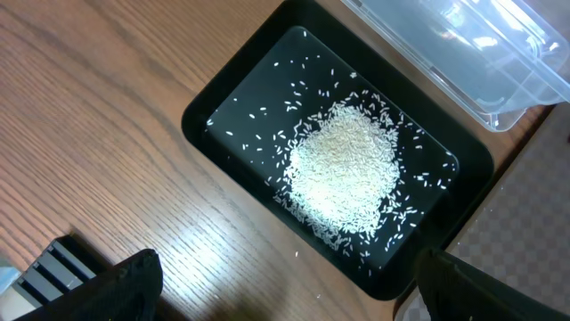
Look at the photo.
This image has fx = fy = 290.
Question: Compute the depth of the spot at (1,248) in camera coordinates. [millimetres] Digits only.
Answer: 295

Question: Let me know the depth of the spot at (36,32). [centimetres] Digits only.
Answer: 30.9

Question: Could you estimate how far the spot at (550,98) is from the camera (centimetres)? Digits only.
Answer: 24.8

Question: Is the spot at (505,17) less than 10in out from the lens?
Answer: no

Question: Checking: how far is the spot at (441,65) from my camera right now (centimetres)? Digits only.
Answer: 31.6

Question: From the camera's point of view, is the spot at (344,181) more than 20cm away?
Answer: yes

